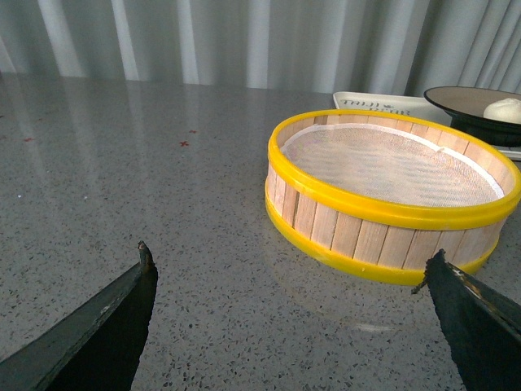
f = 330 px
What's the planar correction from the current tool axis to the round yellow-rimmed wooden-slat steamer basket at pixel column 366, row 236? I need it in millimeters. right 66 millimeters / down 67 millimeters
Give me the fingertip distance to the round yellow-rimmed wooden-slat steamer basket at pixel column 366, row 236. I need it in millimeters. 143 millimeters
